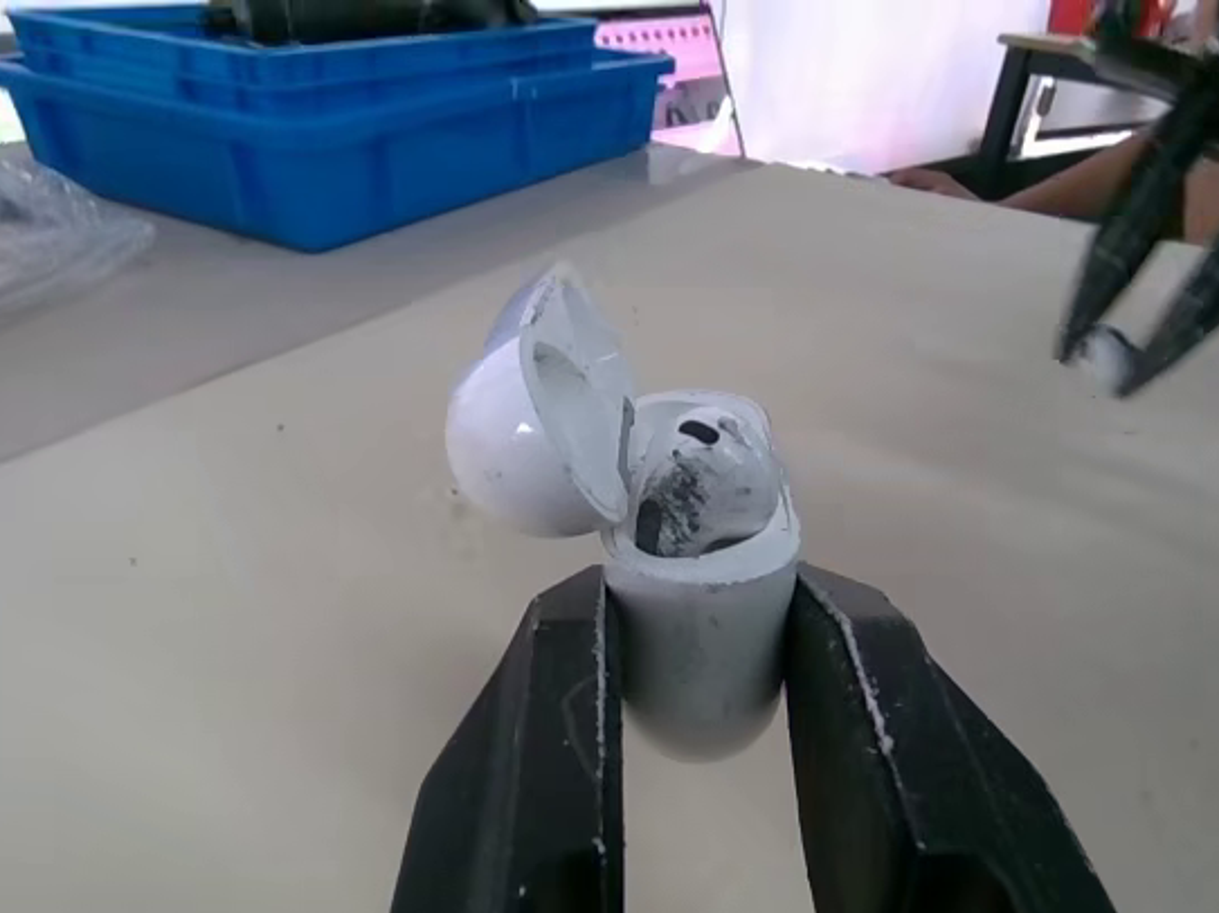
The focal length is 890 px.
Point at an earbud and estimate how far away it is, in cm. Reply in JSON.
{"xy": [709, 477], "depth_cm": 8.5}
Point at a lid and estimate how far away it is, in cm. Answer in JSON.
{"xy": [570, 358], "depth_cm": 9.2}
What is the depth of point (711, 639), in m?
0.084
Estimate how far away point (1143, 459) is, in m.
0.284
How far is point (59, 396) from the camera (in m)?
0.279
